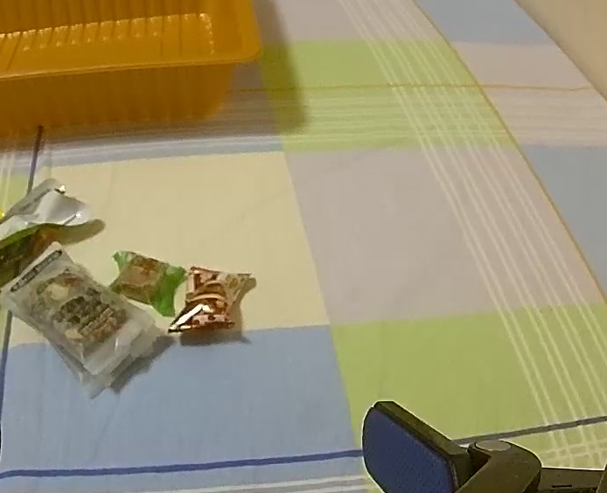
What's the camera depth reading for pixel <249, 28>? Answer in centimetres. A rough figure will do. Answer in a sentence.
Its depth is about 43 centimetres.
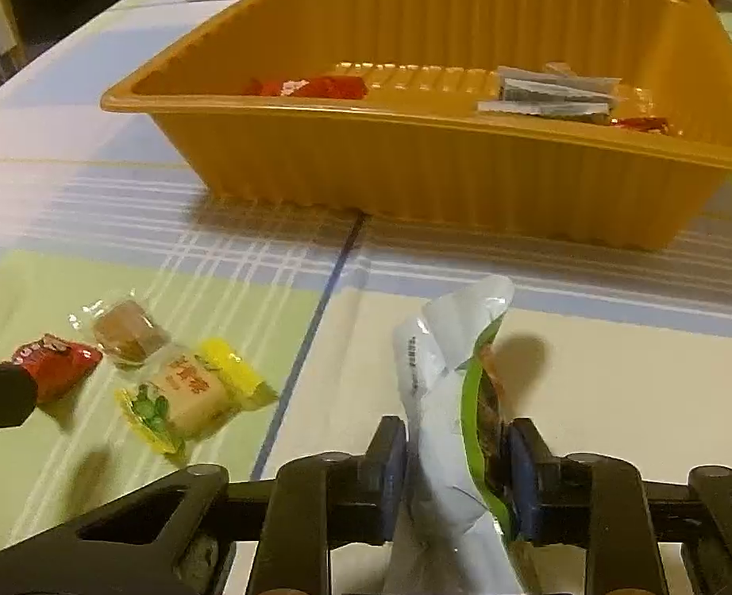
What's the camera depth reading for pixel <616, 469>? Answer in centimetres. A rough figure will do. Answer in a sentence.
Its depth is about 8 centimetres.
